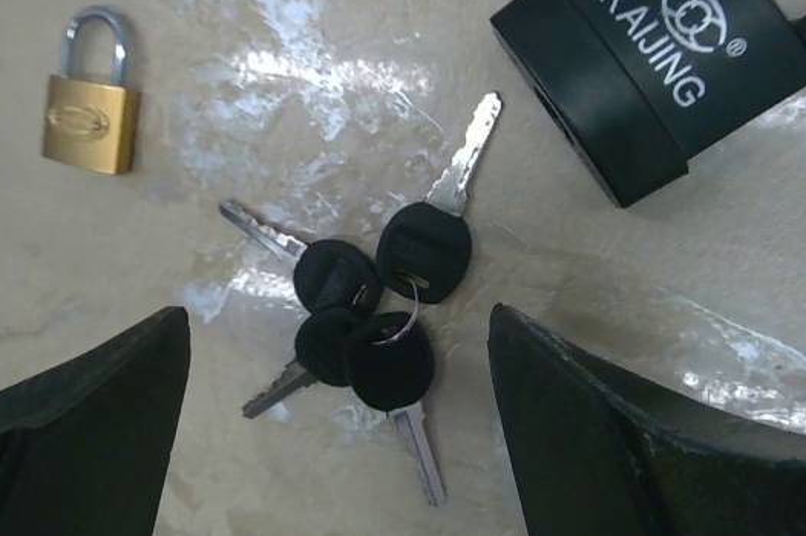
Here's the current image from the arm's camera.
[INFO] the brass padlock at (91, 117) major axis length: 5.8 cm
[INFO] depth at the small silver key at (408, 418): 18.8 cm
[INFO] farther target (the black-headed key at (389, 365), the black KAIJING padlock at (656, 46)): the black-headed key
